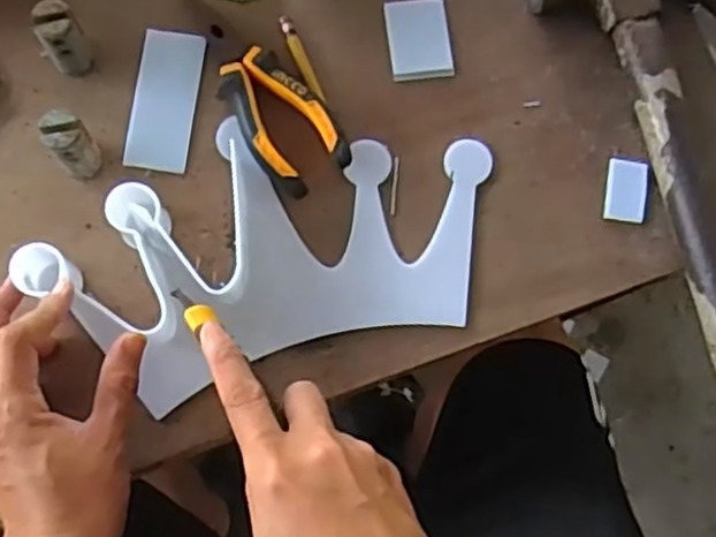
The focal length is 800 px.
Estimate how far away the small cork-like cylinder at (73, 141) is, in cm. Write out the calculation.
Endpoints: (47, 112), (96, 177)
True span: about 4.9 cm
Span in pixels = sqrt((96 - 47)^2 + (177 - 112)^2) = 81 px
Distance from the camera = focal length * true span / span in pixels = 800 * 4.9 / 81 = 48.4 cm
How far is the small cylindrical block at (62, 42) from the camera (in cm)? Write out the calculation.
Endpoints: (40, 0), (81, 76)
True span: about 5.3 cm
Span in pixels = sqrt((81 - 40)^2 + (76 - 0)^2) = 86 px
Distance from the camera = focal length * true span / span in pixels = 800 * 5.3 / 86 = 49.3 cm
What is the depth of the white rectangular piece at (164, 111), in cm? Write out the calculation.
Endpoints: (177, 32), (152, 171)
True span: about 9.1 cm
Span in pixels = sqrt((177 - 152)^2 + (171 - 32)^2) = 141 px
Distance from the camera = focal length * true span / span in pixels = 800 * 9.1 / 141 = 51.6 cm
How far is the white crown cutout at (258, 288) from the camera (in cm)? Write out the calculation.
Endpoints: (19, 292), (488, 149)
True span: about 29.4 cm
Span in pixels = sqrt((488 - 19)^2 + (292 - 149)^2) = 490 px
Distance from the camera = focal length * true span / span in pixels = 800 * 29.4 / 490 = 48.0 cm
